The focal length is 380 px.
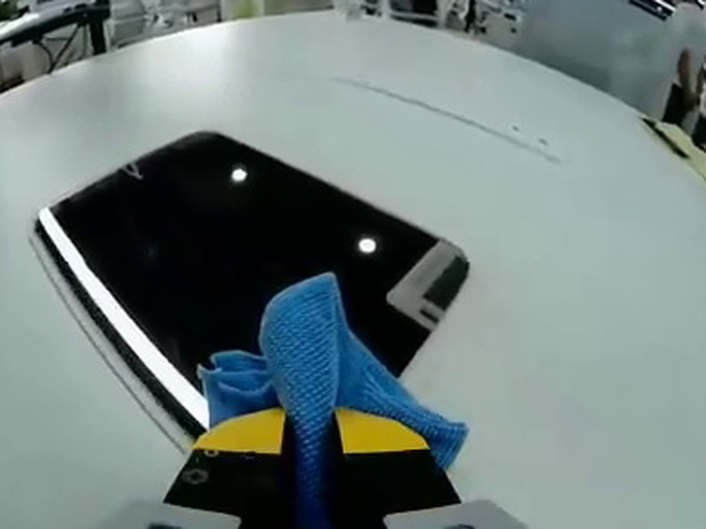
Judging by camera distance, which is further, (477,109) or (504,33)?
(504,33)

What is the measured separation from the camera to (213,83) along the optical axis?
384 mm

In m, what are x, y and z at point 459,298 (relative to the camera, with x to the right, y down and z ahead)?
(0.055, 0.018, 0.190)

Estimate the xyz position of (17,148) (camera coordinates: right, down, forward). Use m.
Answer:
(-0.331, -0.113, 0.256)

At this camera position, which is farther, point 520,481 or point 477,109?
point 477,109

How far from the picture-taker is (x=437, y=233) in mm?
226

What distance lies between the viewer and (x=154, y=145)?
270 mm

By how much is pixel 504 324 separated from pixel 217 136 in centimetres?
24.5

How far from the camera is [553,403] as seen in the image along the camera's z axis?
0.151 m

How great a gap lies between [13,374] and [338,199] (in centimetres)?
20.6

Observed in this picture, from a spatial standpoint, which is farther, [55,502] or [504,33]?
[504,33]

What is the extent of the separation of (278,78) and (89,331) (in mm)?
373

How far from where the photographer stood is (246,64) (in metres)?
0.450

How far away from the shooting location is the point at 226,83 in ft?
1.270

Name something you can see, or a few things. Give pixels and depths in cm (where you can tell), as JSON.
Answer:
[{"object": "mirror", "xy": [235, 260]}, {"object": "white table", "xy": [596, 306], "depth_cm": 19.8}, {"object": "blue cleaning cloth", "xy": [322, 363], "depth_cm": 11.8}]

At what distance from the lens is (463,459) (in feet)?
0.429

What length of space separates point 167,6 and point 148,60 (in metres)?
3.680

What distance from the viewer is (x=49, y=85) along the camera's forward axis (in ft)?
1.306
